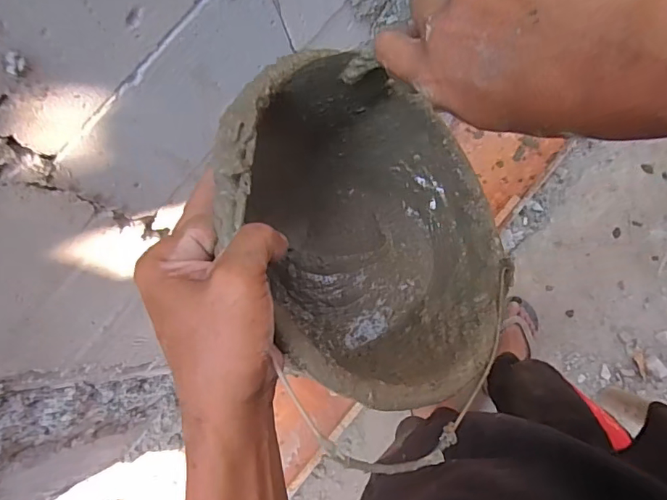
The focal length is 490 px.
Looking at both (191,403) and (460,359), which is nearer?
(191,403)

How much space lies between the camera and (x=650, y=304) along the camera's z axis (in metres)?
1.276

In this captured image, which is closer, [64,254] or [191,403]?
[191,403]

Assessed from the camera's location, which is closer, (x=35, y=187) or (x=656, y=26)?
(x=656, y=26)

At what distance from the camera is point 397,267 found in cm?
49.9

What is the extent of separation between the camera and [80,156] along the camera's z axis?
1.570ft

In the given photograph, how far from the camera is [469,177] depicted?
473 millimetres

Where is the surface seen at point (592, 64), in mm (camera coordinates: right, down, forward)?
(108, -77, 204)

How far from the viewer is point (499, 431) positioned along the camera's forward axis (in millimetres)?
441

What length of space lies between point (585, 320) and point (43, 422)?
4.063ft

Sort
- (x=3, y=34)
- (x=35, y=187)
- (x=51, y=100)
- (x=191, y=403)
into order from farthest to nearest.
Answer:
(x=35, y=187) → (x=51, y=100) → (x=3, y=34) → (x=191, y=403)

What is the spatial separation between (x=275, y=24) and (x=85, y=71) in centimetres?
24.2

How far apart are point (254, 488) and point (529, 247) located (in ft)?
4.101

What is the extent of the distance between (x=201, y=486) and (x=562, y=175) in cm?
136.1

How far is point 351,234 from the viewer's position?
0.506 m

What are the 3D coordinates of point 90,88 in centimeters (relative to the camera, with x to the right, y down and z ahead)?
(-21.7, -14.5, 44.0)

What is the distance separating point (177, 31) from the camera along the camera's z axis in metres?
0.470

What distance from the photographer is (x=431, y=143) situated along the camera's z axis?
0.474 metres

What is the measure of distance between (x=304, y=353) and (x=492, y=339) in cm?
18.8

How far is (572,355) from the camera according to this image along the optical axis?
127.6 centimetres

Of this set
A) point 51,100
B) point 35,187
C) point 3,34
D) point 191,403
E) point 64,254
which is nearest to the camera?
point 191,403

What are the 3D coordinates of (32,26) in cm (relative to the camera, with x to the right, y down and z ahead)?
(-21.9, -16.3, 35.8)

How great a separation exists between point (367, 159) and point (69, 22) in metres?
0.281
